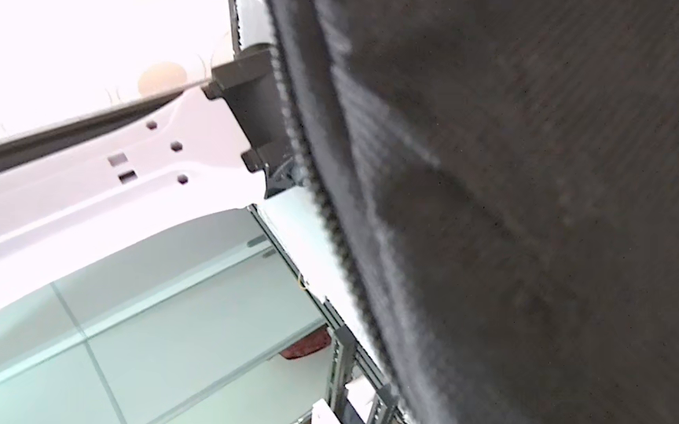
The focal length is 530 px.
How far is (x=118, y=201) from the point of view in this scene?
0.339 meters

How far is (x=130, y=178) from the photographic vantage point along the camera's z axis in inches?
13.51

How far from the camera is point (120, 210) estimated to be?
340mm

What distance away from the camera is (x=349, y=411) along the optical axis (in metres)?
0.965

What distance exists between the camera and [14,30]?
2.017ft
